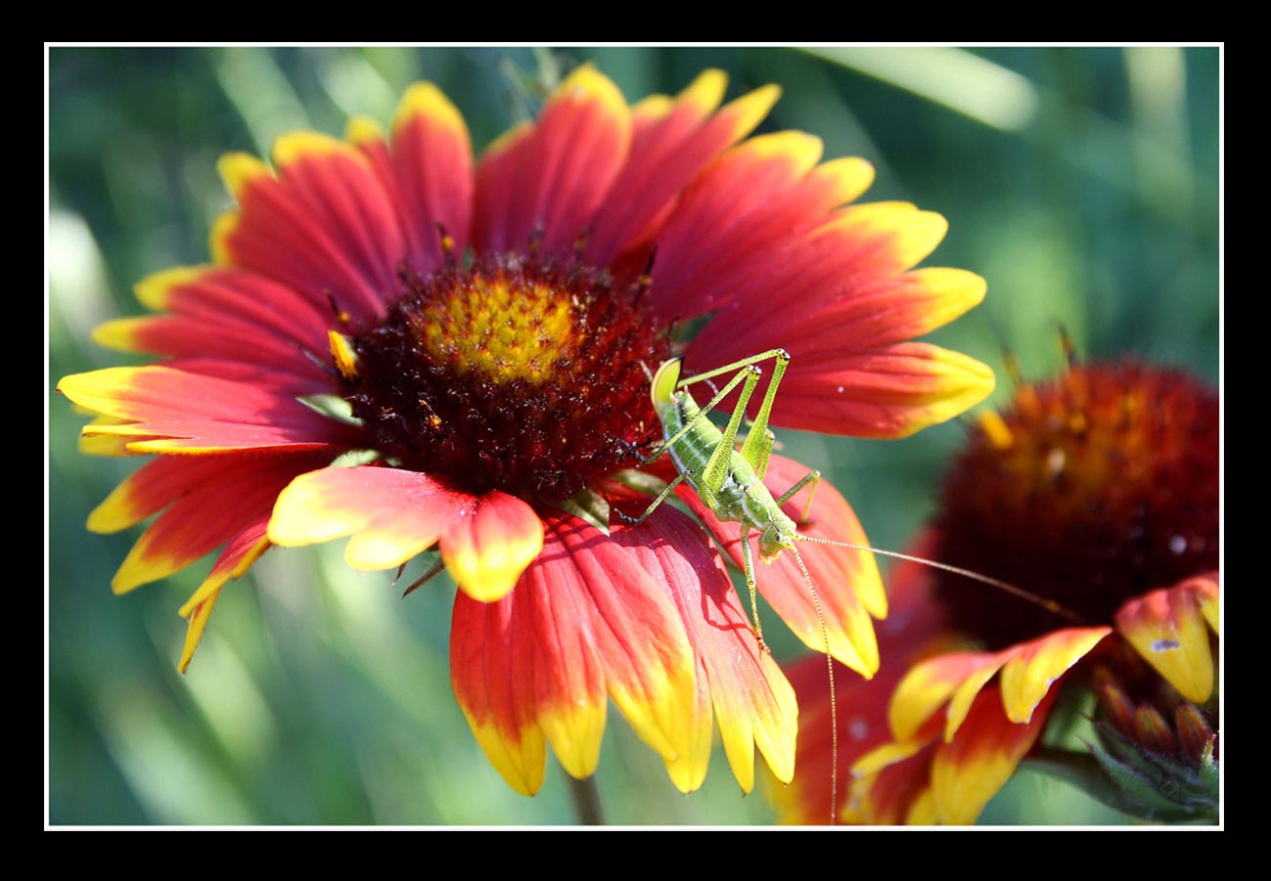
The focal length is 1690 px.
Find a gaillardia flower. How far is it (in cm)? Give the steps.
Position in the image: (535, 396)
Edge pixels: (65, 390), (980, 396)
Apparent span = √((980 − 65)² + (396 − 390)²) = 915 px
Physical span ≈ 7.2 cm
Depth = focal length × physical span / apparent span = 1690 × 7.2 / 915 = 13.3 cm
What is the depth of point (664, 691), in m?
0.11
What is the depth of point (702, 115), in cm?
15.5
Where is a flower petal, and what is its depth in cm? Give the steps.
Position in the image: (197, 412)
Edge pixels: (58, 388), (355, 434)
Apparent span = √((355 − 58)² + (434 − 388)²) = 301 px
Physical span ≈ 2.3 cm
Depth = focal length × physical span / apparent span = 1690 × 2.3 / 301 = 12.9 cm
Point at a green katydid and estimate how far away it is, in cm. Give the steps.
Position in the image: (748, 490)
Edge pixels: (658, 373), (1066, 616)
Apparent span = √((1066 − 658)² + (616 − 373)²) = 475 px
Physical span ≈ 3.6 cm
Depth = focal length × physical span / apparent span = 1690 × 3.6 / 475 = 12.8 cm
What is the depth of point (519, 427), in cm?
12.6
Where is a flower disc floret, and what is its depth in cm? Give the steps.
Position in the image: (510, 374)
Edge pixels: (344, 379), (662, 357)
Apparent span = √((662 − 344)² + (379 − 357)²) = 319 px
Physical span ≈ 2.5 cm
Depth = focal length × physical span / apparent span = 1690 × 2.5 / 319 = 13.2 cm
